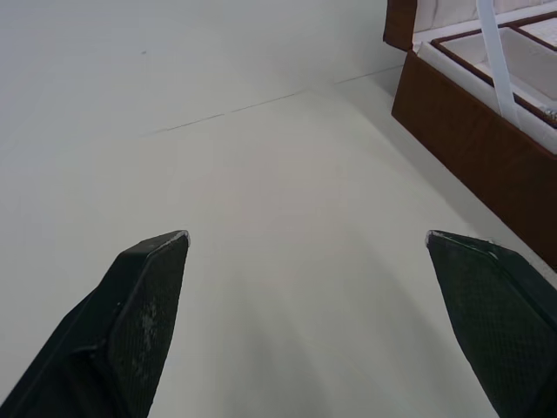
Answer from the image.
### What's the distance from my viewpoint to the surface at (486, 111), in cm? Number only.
18.8

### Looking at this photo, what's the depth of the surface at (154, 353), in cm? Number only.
7.3

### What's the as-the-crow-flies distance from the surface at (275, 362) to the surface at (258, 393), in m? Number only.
0.014

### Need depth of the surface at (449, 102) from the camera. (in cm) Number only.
21.1

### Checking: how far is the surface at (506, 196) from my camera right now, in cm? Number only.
19.2

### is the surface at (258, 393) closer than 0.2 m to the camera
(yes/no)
yes

